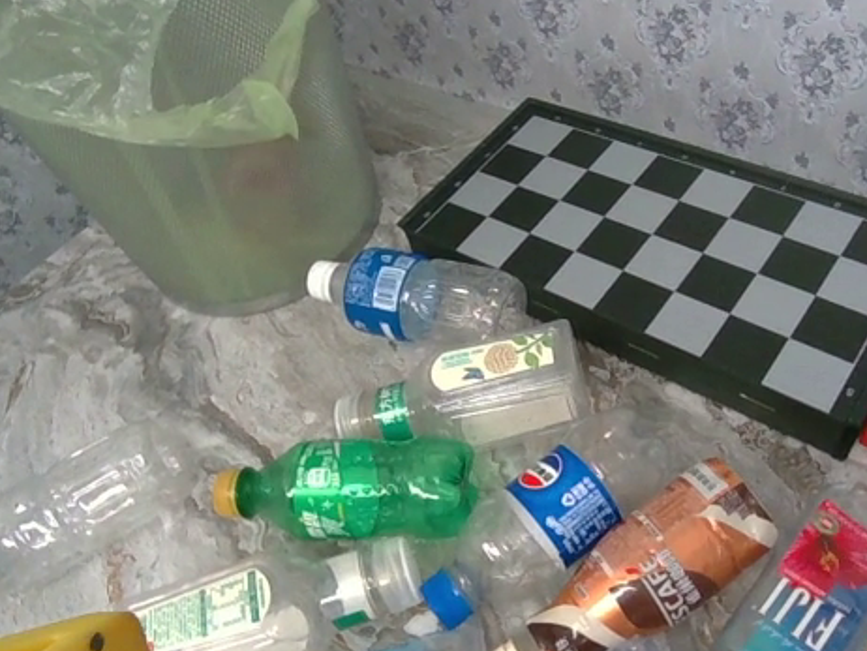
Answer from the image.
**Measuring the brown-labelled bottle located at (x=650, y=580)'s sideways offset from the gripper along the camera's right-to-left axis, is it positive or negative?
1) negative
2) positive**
1

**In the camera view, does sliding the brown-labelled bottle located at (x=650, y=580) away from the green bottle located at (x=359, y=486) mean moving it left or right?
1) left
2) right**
2

